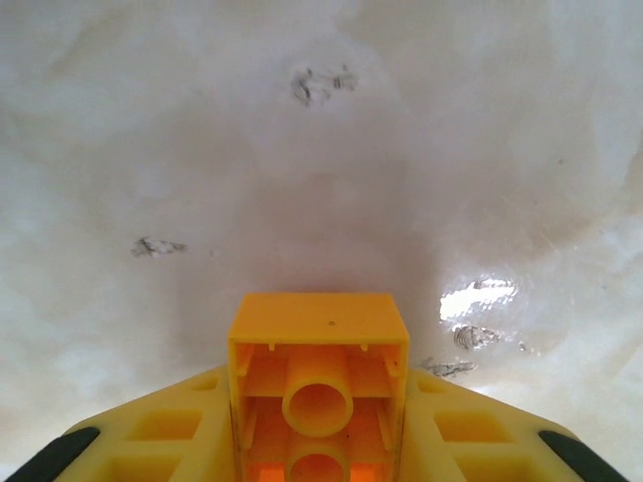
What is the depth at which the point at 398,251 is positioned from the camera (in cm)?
9.3

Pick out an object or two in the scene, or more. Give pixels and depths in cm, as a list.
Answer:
- orange brick (318, 331): 7.1 cm

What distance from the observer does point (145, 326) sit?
3.98 inches

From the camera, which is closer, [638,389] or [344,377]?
[344,377]

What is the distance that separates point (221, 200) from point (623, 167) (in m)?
0.090

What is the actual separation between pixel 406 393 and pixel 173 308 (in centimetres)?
6.0

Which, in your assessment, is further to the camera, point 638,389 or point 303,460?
point 638,389

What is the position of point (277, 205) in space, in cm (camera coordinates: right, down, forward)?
(-0.9, -0.9, 9.2)

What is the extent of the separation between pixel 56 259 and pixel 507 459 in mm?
104

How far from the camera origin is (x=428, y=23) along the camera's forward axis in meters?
0.081

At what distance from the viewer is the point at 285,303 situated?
0.269 ft

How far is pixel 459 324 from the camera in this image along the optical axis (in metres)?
0.098

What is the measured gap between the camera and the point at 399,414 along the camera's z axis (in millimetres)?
71

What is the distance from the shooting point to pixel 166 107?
3.42 inches

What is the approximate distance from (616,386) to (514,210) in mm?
56

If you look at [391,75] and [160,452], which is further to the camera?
[391,75]

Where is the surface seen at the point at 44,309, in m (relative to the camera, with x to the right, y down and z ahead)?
(-0.070, 0.017, 0.101)

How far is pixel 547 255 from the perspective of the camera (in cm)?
9.2
